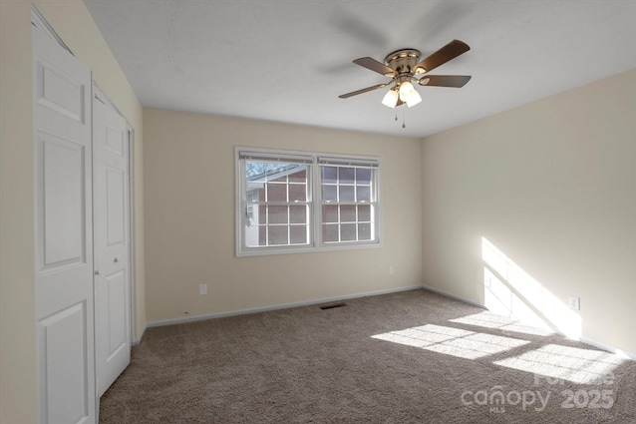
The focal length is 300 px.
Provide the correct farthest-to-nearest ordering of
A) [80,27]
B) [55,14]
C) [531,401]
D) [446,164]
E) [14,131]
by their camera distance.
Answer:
[446,164], [531,401], [80,27], [55,14], [14,131]

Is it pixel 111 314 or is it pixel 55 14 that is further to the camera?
pixel 111 314

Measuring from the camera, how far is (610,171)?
109 inches

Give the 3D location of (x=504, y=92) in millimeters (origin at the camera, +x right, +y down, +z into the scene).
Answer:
(1933, -1237, 3082)

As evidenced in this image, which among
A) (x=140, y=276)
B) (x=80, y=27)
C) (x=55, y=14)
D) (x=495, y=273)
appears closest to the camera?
(x=55, y=14)

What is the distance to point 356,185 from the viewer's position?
4.76 m

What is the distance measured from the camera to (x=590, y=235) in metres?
2.90

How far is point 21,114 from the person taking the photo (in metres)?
1.17

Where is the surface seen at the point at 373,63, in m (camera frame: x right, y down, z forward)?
(0.38, -1.01, 2.02)

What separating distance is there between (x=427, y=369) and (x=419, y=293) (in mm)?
2349

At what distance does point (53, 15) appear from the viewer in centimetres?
145

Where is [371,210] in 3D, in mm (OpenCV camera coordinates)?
(868, -32, 4856)

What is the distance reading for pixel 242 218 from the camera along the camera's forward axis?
12.9 feet

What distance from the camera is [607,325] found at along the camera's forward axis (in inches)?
110

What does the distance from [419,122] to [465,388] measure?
320cm

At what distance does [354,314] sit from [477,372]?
64.5 inches

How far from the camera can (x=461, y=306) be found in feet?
13.5

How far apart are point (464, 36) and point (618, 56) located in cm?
140

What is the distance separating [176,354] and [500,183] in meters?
4.13

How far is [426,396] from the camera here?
2.13m

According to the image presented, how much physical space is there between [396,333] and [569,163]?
2.53 meters

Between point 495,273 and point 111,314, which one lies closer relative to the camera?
point 111,314
